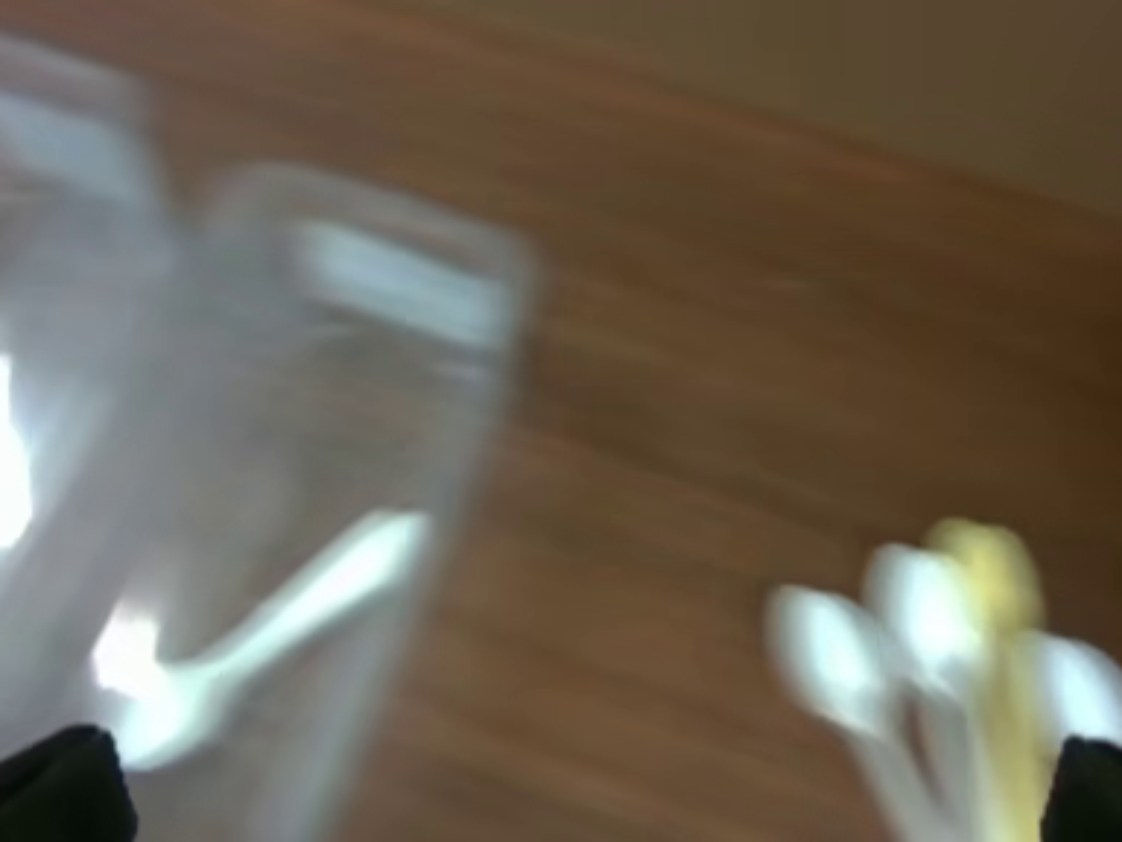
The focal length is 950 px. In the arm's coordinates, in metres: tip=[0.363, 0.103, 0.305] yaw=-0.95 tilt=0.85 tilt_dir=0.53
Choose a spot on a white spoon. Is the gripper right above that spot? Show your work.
White spoon: pixel (173, 700)
Where the gripper would land: (507, 834)
Error right in the picture ≈ -0.142 m
Error up in the picture ≈ 0.051 m
Picture right, in the arm's axes = (cos(yaw), sin(yaw)) = (cos(-0.95), sin(-0.95)) = (0.582, -0.813)
Picture up, in the arm's axes = (-sin(yaw), cos(yaw)) = (0.813, 0.582)
Move = error right × picture right + error up × picture up = -0.142 × (0.582, -0.813) + 0.051 × (0.813, 0.582) = (-0.041, 0.145) m
Goal = tip + move = (0.363, 0.103) + (-0.041, 0.145) = (0.322, 0.248) m
Distance to move = √((-0.041)² + 0.145²) = 0.151 m
Lined up (within 0.02 m)? 0.151 ≥ 0.02, so no
